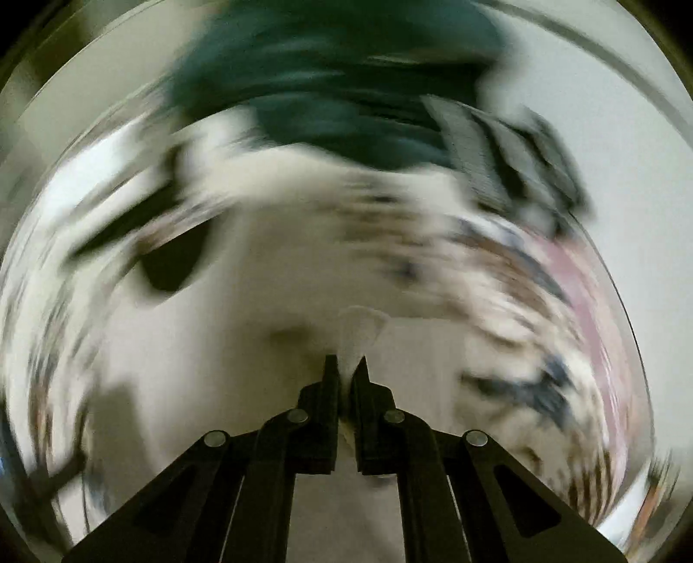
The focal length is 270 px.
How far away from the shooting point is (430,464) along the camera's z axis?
0.163 feet

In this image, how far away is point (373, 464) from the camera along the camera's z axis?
59mm

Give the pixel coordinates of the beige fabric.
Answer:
(359,325)

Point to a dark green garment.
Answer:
(338, 87)

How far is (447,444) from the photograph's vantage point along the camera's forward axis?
0.208 feet

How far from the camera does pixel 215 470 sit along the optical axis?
4.8 centimetres

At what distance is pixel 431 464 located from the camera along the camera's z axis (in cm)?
5.0

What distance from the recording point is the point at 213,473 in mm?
47

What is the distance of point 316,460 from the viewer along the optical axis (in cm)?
5.9

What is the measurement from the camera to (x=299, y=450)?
59mm
